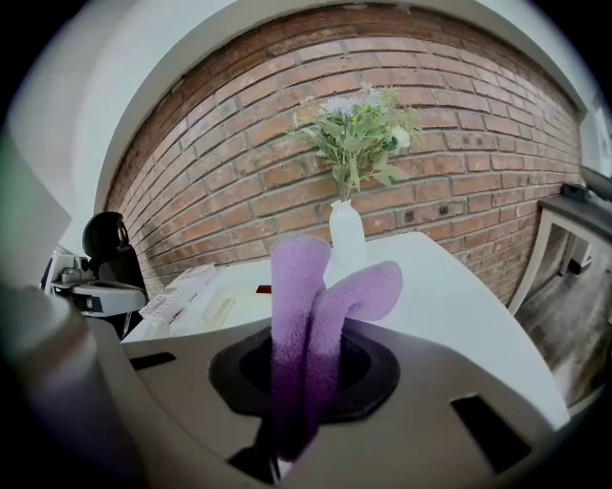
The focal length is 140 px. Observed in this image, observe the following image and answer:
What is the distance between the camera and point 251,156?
32.3 cm

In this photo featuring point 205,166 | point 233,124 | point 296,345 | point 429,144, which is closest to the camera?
point 296,345

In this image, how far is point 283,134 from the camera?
29.2cm

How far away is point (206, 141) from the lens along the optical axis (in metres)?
0.316

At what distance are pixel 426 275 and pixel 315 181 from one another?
298mm

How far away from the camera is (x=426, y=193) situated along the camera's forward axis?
0.293m

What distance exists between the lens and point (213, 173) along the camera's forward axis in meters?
0.353

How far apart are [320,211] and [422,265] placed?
0.250m

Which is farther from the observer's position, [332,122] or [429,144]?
[429,144]

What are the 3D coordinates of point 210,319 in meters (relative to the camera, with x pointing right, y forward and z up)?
(-0.127, 0.154, -0.099)

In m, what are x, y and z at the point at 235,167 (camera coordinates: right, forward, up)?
(-0.197, 0.339, 0.205)

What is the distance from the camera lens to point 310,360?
6.2 cm

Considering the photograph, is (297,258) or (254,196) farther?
(254,196)

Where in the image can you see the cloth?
[302, 306]

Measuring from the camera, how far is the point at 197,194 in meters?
0.387

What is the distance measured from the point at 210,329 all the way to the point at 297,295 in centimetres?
15.7

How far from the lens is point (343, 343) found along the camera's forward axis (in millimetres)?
65

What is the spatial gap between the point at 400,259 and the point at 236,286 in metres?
0.381
